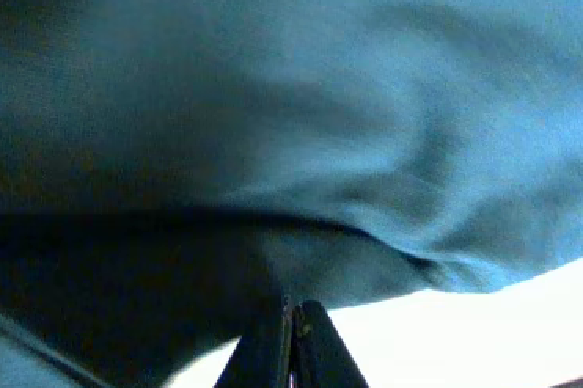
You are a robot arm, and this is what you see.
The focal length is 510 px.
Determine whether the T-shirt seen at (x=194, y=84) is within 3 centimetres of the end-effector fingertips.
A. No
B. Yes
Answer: A.
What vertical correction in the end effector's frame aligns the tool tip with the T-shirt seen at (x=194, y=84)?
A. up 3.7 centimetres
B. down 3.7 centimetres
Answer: A.
